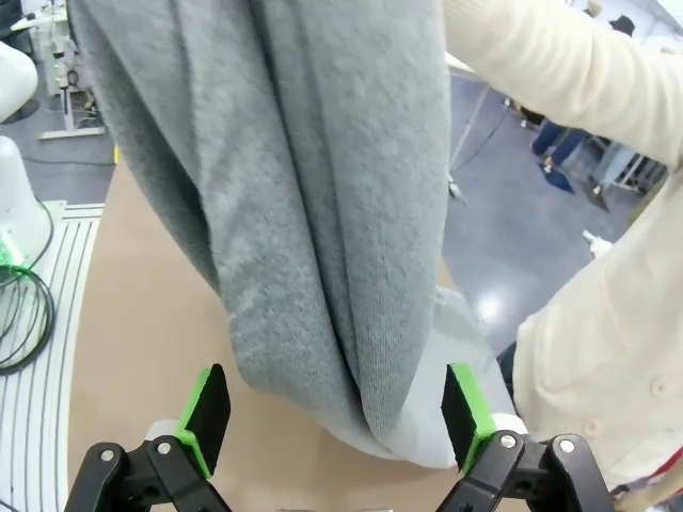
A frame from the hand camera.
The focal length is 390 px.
depth of the surface at x=464, y=352 - 54.9cm
depth at the surface at x=465, y=161 - 271.8cm
distance from camera to the surface at x=163, y=456 - 8.5cm
the surface at x=272, y=424 depth from viewpoint - 42.7cm
